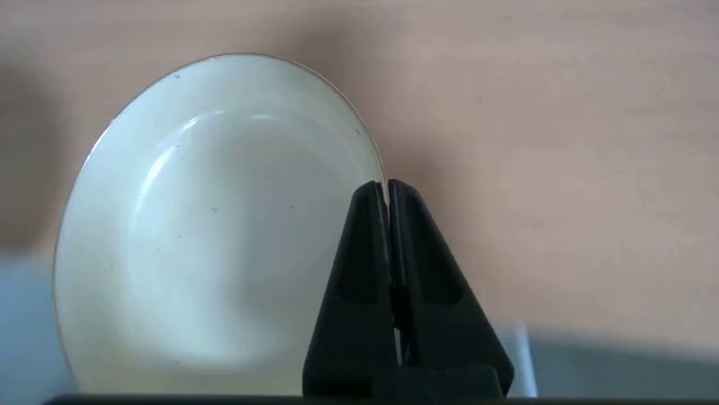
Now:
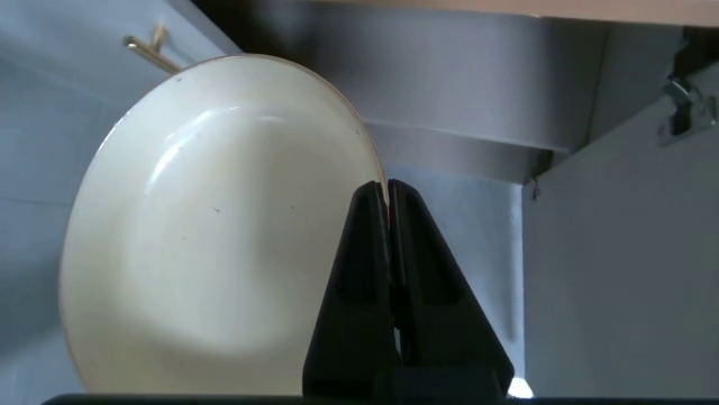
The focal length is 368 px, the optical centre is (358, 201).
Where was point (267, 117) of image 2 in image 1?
moved
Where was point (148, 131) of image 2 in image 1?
moved
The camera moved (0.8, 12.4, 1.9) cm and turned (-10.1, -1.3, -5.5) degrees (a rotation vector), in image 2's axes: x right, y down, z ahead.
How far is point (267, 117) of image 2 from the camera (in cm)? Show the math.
Match in image 1: it moved, so can't triangulate
Depth ≈ 17.2 cm
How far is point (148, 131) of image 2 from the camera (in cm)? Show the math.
Match in image 1: it moved, so can't triangulate
Depth ≈ 17.2 cm
